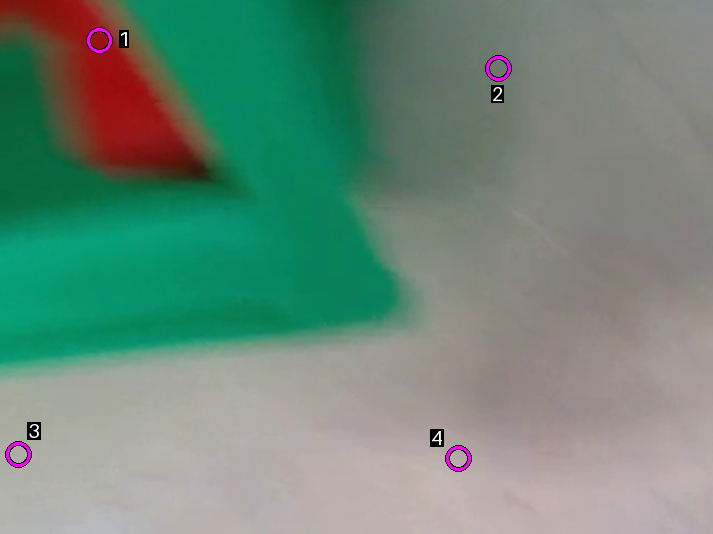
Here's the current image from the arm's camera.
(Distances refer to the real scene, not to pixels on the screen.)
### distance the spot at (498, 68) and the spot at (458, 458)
67 mm

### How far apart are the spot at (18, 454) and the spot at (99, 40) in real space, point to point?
98 mm

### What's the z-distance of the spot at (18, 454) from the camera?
184 mm

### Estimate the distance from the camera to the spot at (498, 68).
142 mm

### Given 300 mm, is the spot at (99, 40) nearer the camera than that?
yes

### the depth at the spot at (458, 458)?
150 mm

